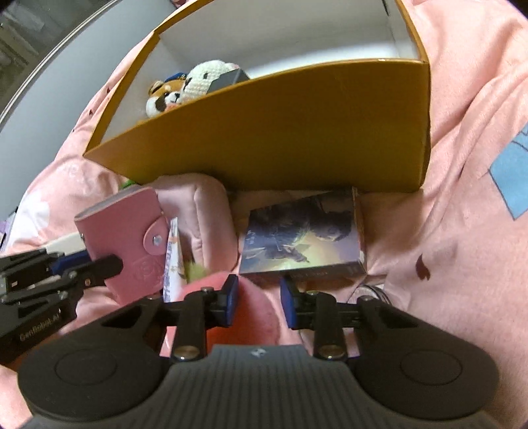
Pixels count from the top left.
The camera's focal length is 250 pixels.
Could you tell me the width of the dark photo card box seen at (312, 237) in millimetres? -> Roughly 56 mm.
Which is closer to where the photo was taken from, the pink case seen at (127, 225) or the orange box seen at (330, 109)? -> The orange box.
